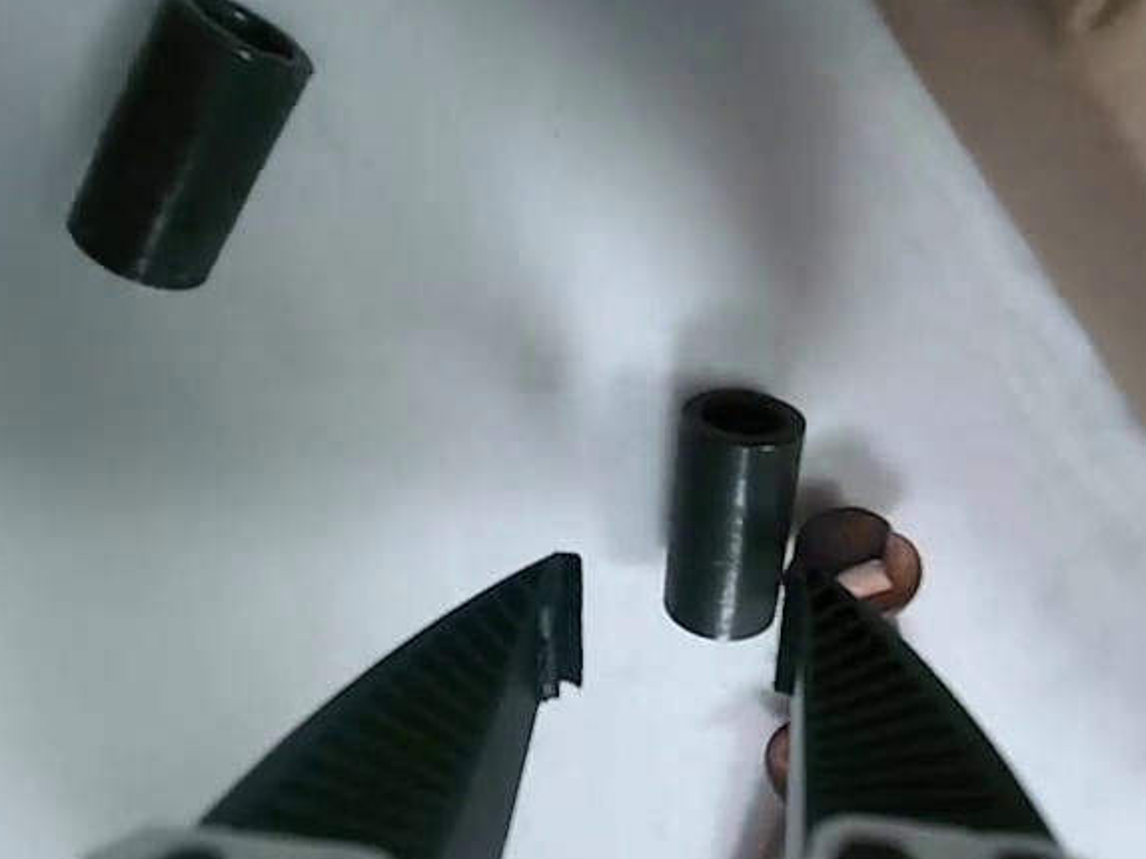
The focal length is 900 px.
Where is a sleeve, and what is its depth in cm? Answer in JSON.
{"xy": [737, 514], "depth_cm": 11.8}
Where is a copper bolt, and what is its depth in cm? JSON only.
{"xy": [855, 556], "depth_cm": 13.2}
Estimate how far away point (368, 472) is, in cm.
13.7
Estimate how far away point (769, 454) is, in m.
0.114
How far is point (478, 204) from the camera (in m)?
0.117
